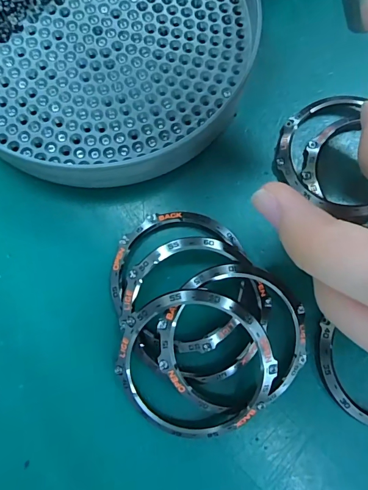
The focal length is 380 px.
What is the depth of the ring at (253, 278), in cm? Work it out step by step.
Edges: (205, 269), (287, 388)
Actual span: about 4.5 cm
Apparent span = sqrt((287 - 205)^2 + (388 - 269)^2) = 145 px
Distance = focal length * actual span / apparent span = 380 * 4.5 / 145 = 11.8 cm
